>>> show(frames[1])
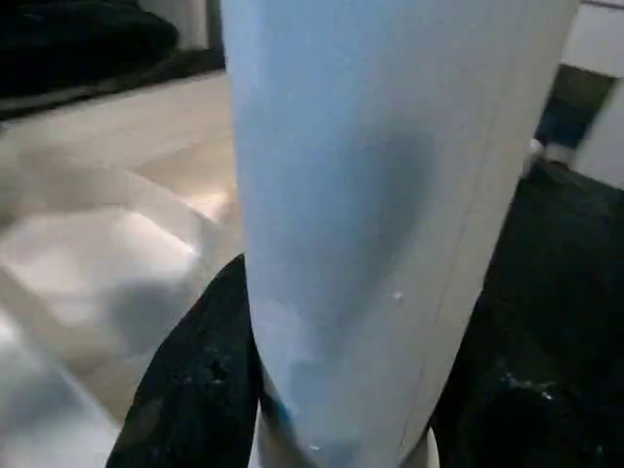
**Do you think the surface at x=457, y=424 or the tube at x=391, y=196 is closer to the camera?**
tube at x=391, y=196

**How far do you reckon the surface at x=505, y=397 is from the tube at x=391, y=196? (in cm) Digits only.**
4.0

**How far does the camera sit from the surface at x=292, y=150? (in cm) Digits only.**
4.7

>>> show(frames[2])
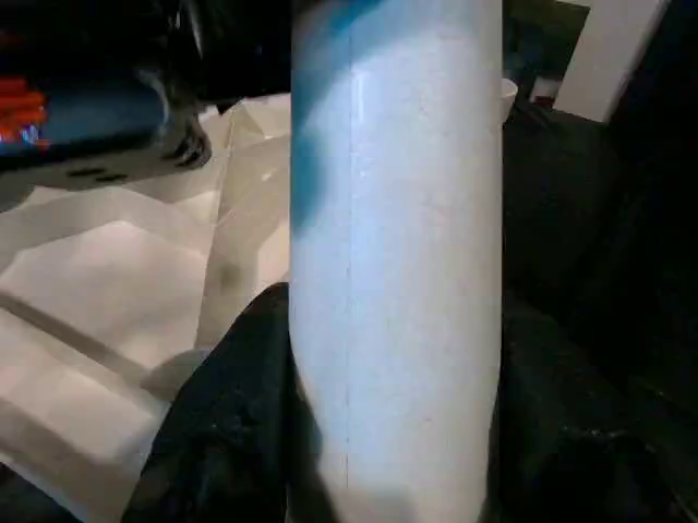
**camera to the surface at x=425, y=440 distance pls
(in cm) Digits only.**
7.3

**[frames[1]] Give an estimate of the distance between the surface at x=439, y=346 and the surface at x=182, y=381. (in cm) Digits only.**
4.2

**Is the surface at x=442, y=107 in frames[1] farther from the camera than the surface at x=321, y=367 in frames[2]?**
nope

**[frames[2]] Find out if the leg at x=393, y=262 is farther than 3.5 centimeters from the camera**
yep

